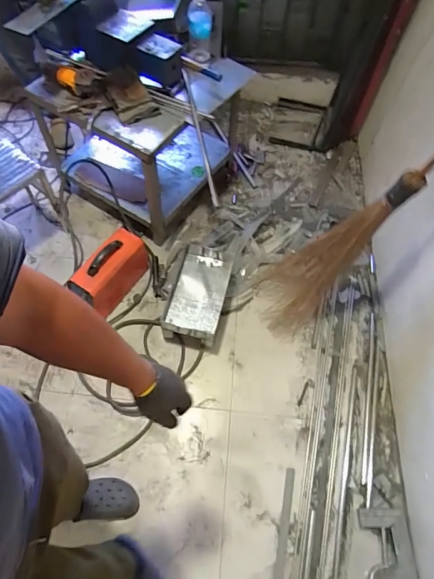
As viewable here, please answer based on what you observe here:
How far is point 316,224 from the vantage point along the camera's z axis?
188.8 cm

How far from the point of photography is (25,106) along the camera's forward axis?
2.203m

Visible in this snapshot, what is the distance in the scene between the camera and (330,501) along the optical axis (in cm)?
131.3

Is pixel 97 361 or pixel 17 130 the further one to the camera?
pixel 17 130

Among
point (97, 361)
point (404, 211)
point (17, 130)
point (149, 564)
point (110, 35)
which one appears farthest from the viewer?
point (17, 130)

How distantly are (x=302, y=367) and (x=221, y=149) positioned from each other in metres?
1.061

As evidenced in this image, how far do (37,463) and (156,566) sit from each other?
92.0 cm

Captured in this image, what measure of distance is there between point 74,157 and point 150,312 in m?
1.055

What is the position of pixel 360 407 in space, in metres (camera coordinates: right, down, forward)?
(0.533, 0.439, 1.475)

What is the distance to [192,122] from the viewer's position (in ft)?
4.802

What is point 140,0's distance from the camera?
1727 millimetres

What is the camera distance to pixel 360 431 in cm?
143.9

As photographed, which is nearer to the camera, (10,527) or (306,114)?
(10,527)

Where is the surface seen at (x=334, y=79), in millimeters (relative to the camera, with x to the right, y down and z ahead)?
(602, -1079, 2057)

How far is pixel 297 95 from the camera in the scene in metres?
2.154

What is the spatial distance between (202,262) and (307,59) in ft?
4.047

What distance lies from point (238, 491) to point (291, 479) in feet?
0.618

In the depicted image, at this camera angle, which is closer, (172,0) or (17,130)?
(172,0)

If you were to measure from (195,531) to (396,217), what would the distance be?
4.507 feet

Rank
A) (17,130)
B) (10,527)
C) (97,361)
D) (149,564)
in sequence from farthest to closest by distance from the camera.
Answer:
1. (17,130)
2. (149,564)
3. (97,361)
4. (10,527)

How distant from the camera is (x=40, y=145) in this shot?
2055mm

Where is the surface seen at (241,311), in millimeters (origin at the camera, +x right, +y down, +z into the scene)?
(101, 91, 1661)

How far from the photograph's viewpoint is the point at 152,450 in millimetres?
1374
